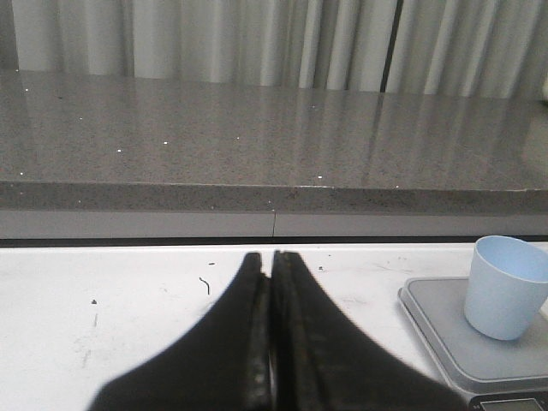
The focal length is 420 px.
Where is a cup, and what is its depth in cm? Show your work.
Position in the image: (507, 293)
Edges: (499, 339), (516, 239)
Size in the image = √((516 − 499)² + (339 − 239)²) = 101 px
True size ≈ 10.1 cm
Distance = focal length × true size ÷ size in the image = 420 × 10.1 ÷ 101 = 42.0 cm
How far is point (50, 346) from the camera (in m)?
0.417
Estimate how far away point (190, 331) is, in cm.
7.8
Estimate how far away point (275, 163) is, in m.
0.646
